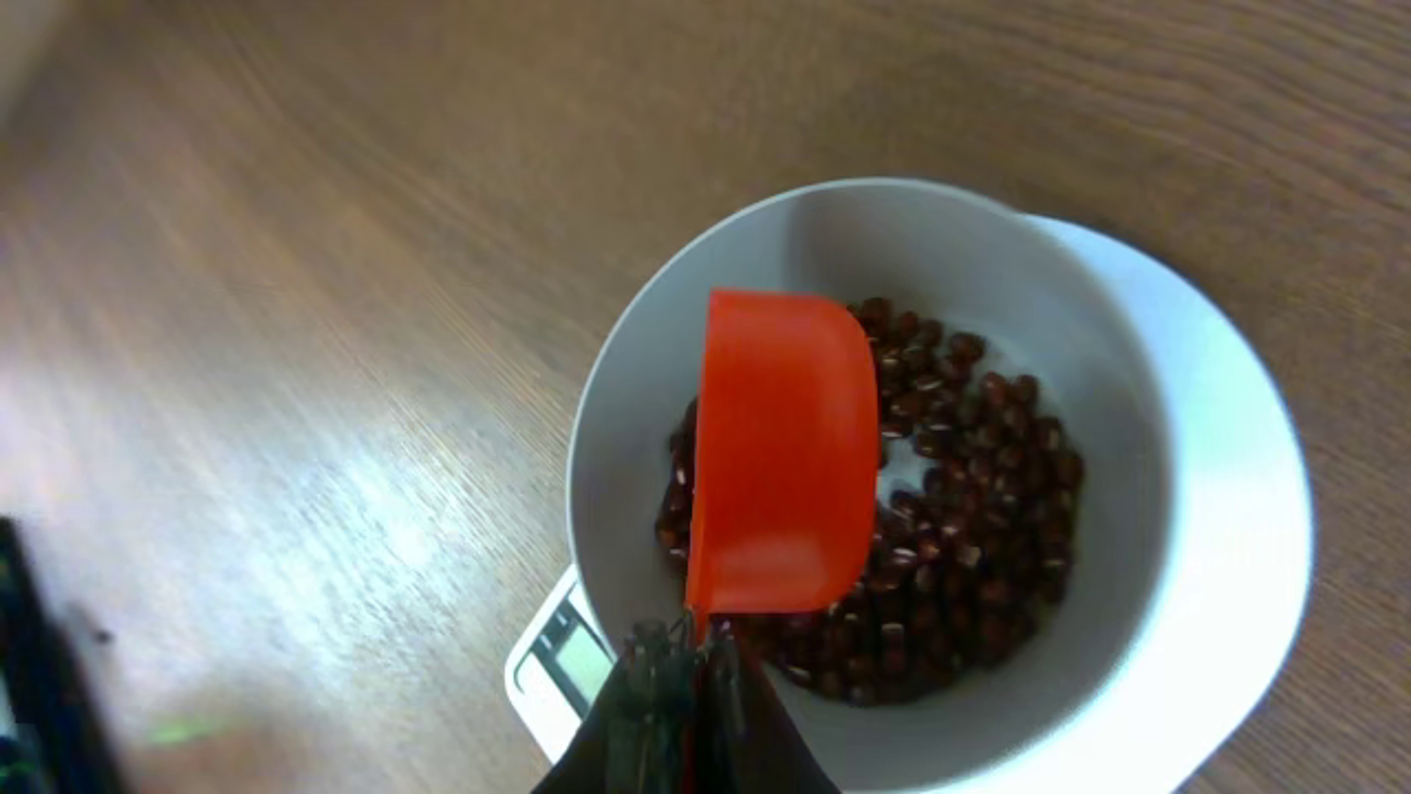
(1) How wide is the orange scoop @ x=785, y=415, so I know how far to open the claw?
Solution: 28 mm.
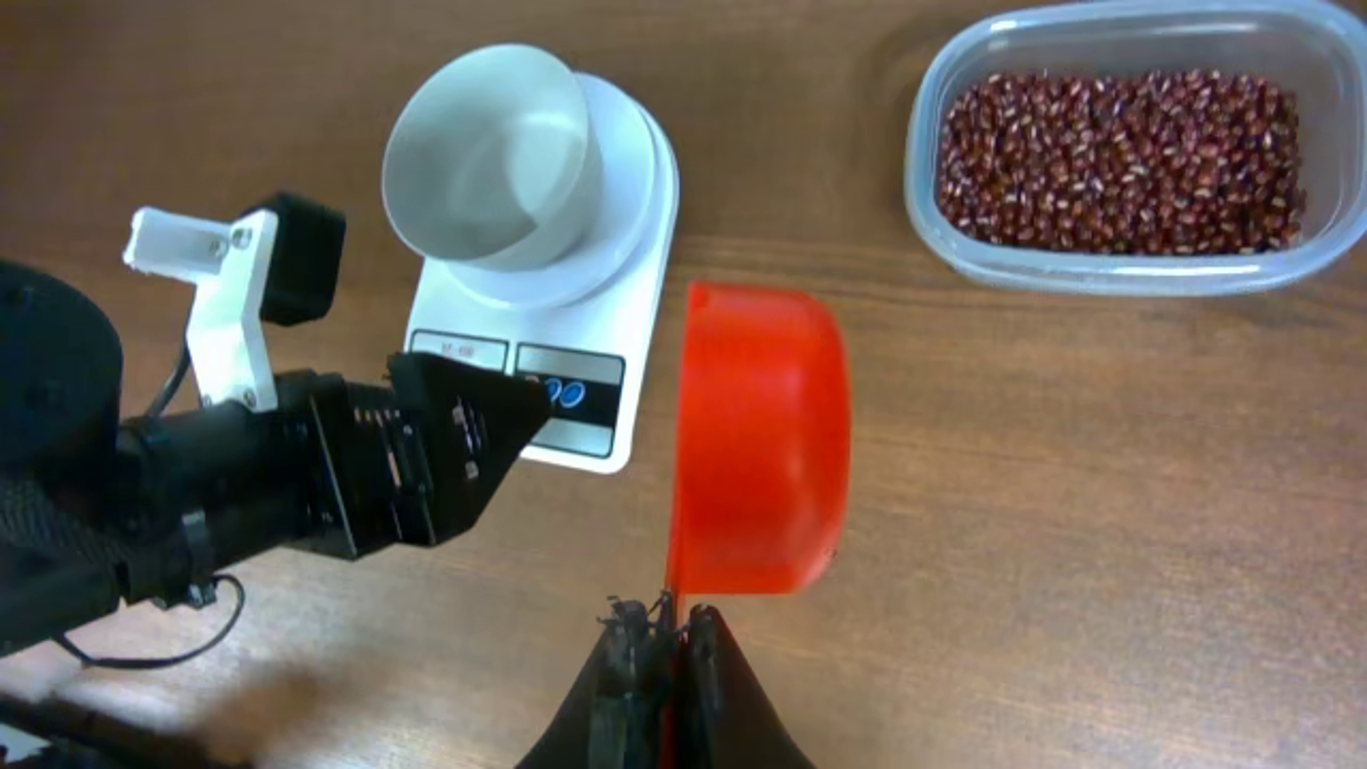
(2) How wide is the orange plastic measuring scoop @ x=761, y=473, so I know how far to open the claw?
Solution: 25 mm.
